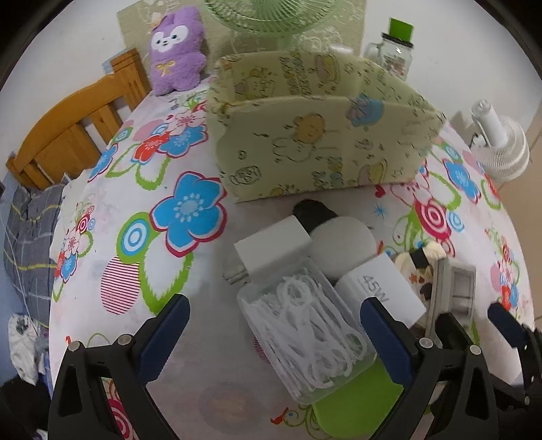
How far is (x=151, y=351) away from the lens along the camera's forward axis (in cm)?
6.5

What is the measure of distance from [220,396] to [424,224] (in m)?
0.243

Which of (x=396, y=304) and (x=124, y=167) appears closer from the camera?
(x=396, y=304)

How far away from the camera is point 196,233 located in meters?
0.177

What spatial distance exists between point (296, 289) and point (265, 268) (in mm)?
26

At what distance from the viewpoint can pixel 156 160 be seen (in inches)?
8.94

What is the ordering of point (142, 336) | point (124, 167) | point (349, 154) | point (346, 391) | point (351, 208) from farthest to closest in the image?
1. point (124, 167)
2. point (351, 208)
3. point (349, 154)
4. point (346, 391)
5. point (142, 336)

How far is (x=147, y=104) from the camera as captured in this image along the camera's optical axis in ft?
1.077

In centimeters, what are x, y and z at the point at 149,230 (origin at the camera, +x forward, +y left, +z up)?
(18.1, 12.4, 0.6)

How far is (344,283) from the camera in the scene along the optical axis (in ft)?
0.418

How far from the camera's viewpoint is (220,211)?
18.6 cm

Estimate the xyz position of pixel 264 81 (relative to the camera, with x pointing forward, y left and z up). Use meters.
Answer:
(0.200, 0.011, 0.188)

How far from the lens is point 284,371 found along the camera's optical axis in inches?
4.18

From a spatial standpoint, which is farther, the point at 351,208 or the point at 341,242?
the point at 351,208

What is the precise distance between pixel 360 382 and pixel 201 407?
4.72 inches

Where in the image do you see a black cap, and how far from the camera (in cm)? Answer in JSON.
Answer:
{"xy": [311, 214], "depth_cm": 17.7}

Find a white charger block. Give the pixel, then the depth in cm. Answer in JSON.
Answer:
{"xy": [273, 249], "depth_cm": 12.9}

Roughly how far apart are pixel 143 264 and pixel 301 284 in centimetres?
14.3

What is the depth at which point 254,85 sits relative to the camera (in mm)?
204
